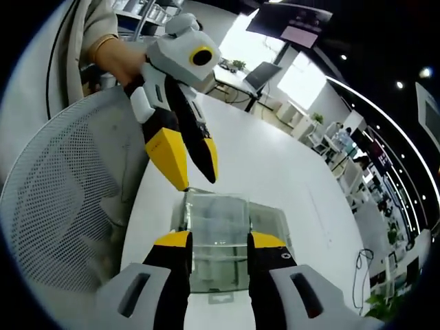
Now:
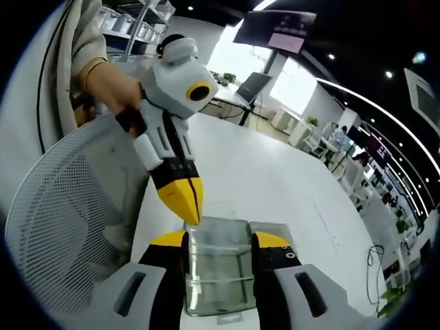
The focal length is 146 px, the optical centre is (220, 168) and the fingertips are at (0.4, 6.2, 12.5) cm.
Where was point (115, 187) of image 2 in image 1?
[115, 159]
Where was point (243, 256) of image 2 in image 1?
[239, 236]
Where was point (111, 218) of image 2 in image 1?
[108, 190]
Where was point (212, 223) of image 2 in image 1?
[211, 198]
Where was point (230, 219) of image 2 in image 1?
[230, 197]
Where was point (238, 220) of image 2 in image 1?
[236, 198]
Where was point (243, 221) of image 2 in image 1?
[241, 200]
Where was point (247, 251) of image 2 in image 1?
[243, 232]
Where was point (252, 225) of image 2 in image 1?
[250, 206]
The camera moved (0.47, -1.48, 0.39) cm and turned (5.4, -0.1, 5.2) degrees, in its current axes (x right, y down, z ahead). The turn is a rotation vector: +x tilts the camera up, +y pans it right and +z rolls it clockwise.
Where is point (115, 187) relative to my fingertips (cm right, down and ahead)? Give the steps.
In image 1: (115, 159)
Lens distortion: too large to triangulate
Estimated depth ≈ 20.6 cm
Right of the camera ≈ -18.4 cm
Down from the camera ≈ 3.4 cm
From the fingertips = (right, down, depth) - fingertips = (-18.4, 3.4, 20.6) - (0.4, 6.2, 12.5) = (-18.8, -2.8, 8.1) cm
Between the fingers? no
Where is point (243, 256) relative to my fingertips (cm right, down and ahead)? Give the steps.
In image 1: (239, 236)
Lens distortion: too large to triangulate
Estimated depth ≈ 22.6 cm
Right of the camera ≈ 4.2 cm
Down from the camera ≈ 15.9 cm
From the fingertips = (right, down, depth) - fingertips = (4.2, 15.9, 22.6) - (0.4, 6.2, 12.5) = (3.8, 9.7, 10.1) cm
Between the fingers? no
